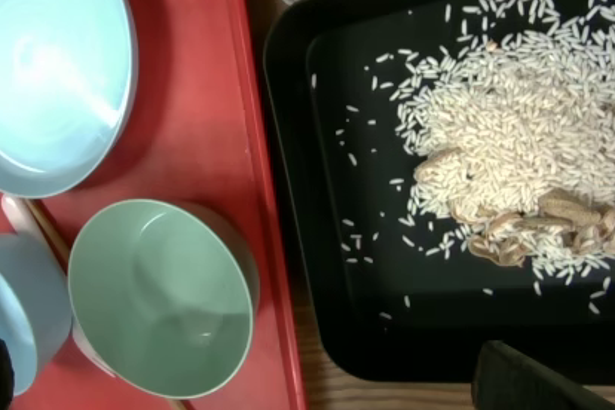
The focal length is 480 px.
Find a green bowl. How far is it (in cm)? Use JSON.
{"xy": [162, 268], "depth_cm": 31.7}
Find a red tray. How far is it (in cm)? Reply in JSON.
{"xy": [189, 155], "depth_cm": 29.6}
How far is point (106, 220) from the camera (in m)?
0.280
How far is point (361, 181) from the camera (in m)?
0.259
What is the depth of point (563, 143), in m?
0.215
